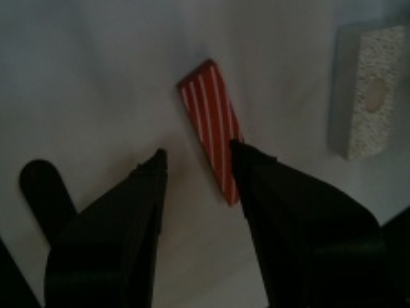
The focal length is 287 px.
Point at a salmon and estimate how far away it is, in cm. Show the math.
Pixel: (211, 121)
Endpoints: (200, 140), (237, 125)
Apparent size = √((237 − 200)² + (140 − 125)²) = 40 px
Actual size ≈ 2.6 cm
Distance = focal length × actual size ÷ apparent size = 287 × 2.6 ÷ 40 = 18.7 cm
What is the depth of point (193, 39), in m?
0.173
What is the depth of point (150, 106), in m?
0.177
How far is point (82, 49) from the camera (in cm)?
15.9
